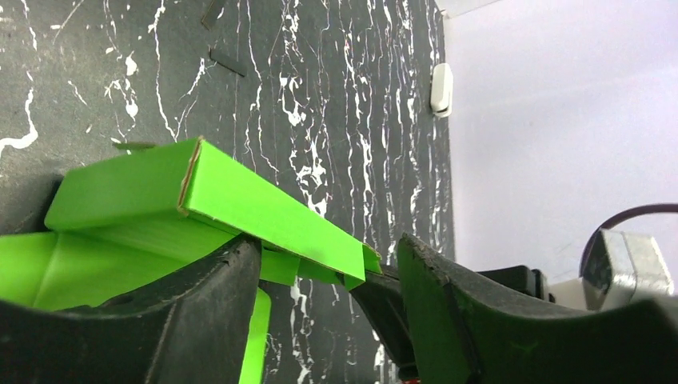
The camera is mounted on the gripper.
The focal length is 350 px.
The spot at [591, 78] appears at a camera distance of 64.3 cm.
From the lens, the spot at [403, 182] is about 48.9 cm away.
Between the spot at [342, 310] and the spot at [547, 50], the one that lies farther from the camera is the spot at [547, 50].
The spot at [608, 267] has a depth from the camera of 17.2 cm.
The range from the camera to the spot at [572, 146] is 64.7 cm.
The direct distance between the spot at [608, 267] and the spot at [547, 50] works out to 67.8 cm.
The spot at [631, 21] has a depth from the camera of 62.0 cm.
